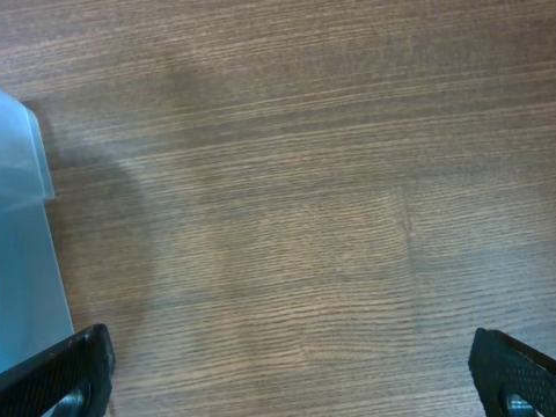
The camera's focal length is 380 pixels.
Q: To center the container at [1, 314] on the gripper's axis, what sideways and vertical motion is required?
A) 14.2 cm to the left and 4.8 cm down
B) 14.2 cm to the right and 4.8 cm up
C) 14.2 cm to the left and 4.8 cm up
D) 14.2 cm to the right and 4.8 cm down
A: A
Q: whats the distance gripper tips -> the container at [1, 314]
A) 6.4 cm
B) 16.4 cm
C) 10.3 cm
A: B
